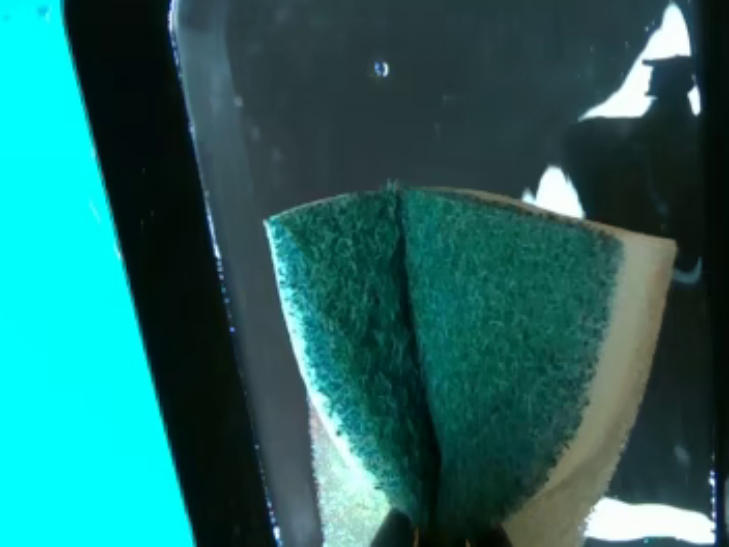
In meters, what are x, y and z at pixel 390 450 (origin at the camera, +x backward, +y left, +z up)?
(-0.085, -0.003, -0.023)

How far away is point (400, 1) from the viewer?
0.669ft

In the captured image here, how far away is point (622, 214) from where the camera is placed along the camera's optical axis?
0.19 m

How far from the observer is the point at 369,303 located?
0.09 m

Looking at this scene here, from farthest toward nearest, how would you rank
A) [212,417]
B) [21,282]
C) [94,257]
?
[21,282] > [94,257] > [212,417]

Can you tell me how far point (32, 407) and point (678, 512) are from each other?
0.29 metres

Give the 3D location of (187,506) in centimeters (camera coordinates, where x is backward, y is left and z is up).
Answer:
(-24.4, 6.2, -8.3)

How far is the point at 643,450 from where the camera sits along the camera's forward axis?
0.20 metres

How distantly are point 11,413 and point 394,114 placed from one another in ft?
0.82

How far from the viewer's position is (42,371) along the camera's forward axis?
32.4 centimetres

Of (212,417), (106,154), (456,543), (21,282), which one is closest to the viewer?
(456,543)

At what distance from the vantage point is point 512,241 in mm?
92

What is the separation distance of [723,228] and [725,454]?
7.1 centimetres

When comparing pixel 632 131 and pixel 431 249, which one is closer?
pixel 431 249

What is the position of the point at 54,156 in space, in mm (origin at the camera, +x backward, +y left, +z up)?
(-284, 122, 47)

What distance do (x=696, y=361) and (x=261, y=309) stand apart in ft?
0.50

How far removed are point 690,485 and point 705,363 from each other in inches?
1.67

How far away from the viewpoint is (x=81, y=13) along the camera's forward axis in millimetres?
212

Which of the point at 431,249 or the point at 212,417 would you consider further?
the point at 212,417

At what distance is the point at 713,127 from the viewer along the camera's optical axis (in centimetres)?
17.2

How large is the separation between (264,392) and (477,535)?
195mm

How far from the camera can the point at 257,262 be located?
0.25m

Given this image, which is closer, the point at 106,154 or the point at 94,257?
the point at 106,154
